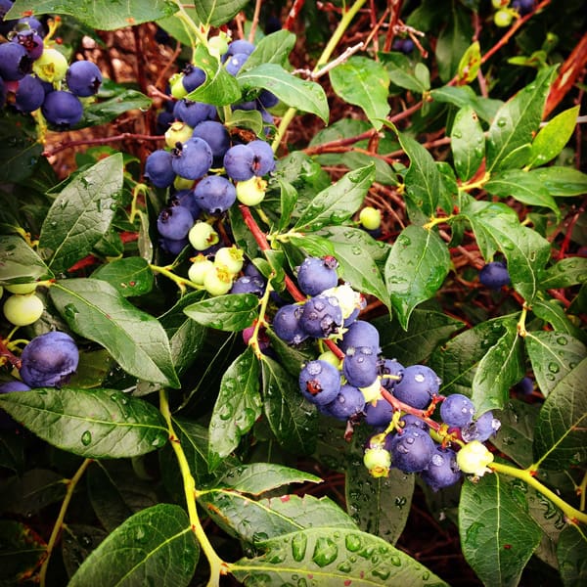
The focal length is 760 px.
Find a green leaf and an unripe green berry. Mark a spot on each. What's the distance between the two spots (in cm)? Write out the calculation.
Green leaf: at (116, 328), depth ≈ 20.1 cm
Unripe green berry: at (474, 458), depth ≈ 20.1 cm
Offset across the image ≈ 10.1 cm
Depth offset = 20.1 - 20.1 = 0.0 cm
Total distance = sqrt(offset across the image^2 + depth offset^2) = sqrt(10.1^2 + 0.0^2) = 10.1 cm
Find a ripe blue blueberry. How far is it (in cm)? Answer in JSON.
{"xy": [49, 360], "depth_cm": 19.5}
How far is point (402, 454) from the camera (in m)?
0.198
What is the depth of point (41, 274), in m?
0.203
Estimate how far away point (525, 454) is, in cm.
24.2
